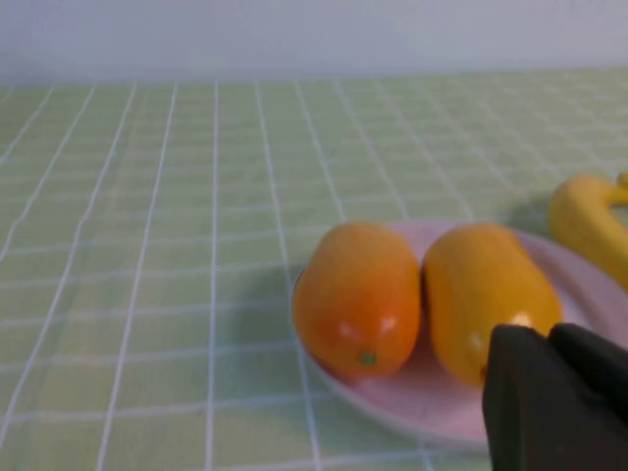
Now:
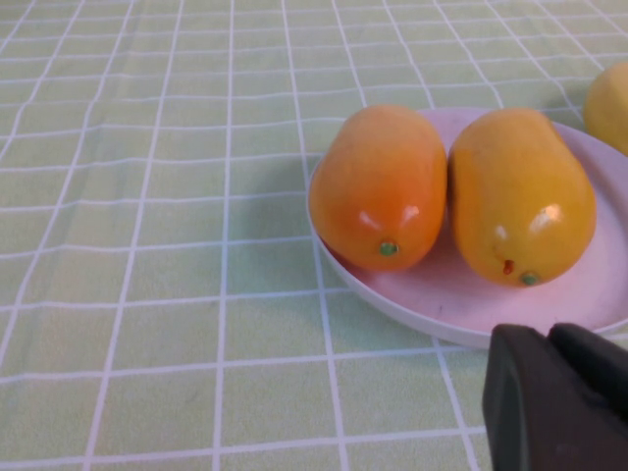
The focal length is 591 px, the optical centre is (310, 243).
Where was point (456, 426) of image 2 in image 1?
out of view
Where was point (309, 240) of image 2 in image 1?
[294, 346]
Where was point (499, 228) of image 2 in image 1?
[473, 336]
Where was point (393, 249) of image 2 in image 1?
[373, 359]
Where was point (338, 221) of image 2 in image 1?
[321, 328]
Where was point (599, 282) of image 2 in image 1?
hidden
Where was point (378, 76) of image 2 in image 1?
[353, 188]
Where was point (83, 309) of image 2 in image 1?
[71, 423]
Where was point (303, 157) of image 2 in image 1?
[286, 266]
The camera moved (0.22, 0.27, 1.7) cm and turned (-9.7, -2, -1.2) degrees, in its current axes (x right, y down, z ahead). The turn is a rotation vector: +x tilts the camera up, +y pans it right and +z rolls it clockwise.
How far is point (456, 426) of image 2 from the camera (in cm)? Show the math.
Same point in image 1: out of view, so can't triangulate
Depth ≈ 23.6 cm
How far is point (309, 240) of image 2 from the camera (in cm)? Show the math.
Same point in image 1: (294, 346)
Lens distortion: small
Corrected for the turn = (294, 346) rotated by (9.7, 2, 1.2) degrees = (314, 245)
Shift in x = 314 - 309 = 5 px, too small to triangulate
Depth ≈ 31.9 cm
